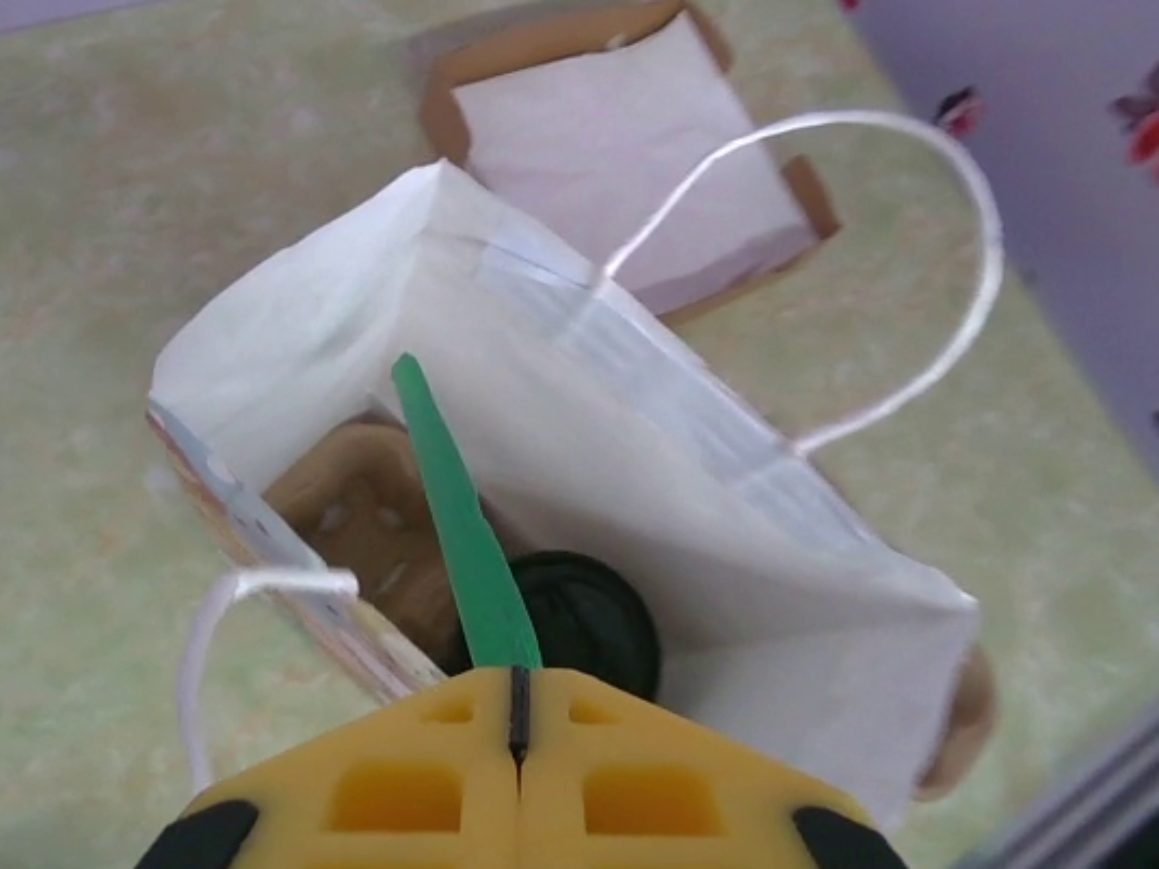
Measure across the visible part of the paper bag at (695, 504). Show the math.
Actual span ≈ 23.4 cm
Edges: (209, 307), (976, 619)
Span in pixels = √((976 - 209)² + (619 - 307)²) = 828 px
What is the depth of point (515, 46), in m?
0.563
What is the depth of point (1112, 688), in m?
0.558
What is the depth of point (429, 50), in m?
0.597
